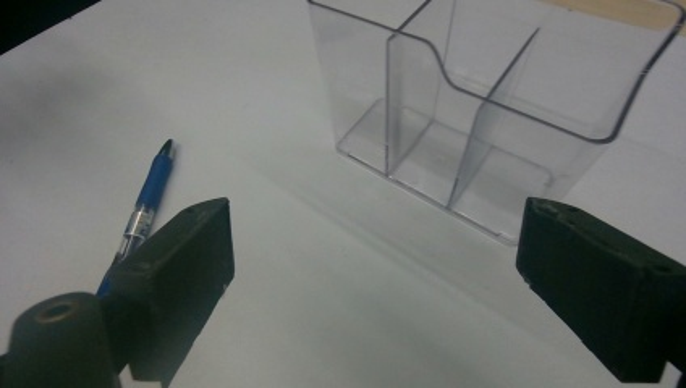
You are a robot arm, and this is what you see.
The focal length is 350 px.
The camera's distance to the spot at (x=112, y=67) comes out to 11.9 in.
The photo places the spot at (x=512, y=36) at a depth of 10.8 in.
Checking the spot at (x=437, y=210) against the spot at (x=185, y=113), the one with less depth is the spot at (x=437, y=210).
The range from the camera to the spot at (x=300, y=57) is 11.2 in.
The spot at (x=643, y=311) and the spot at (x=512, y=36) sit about 10.6 in from each other.
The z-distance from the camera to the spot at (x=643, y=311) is 2.4 in.
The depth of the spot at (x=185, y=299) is 2.8 in.
